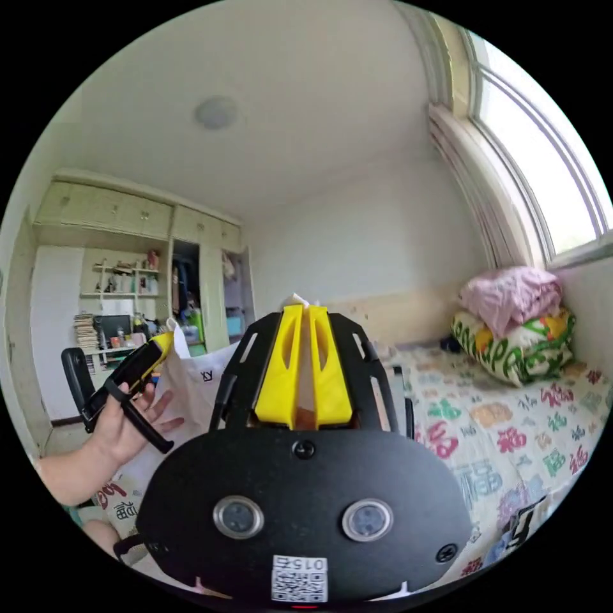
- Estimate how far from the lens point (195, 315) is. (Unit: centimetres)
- 393.4 cm.
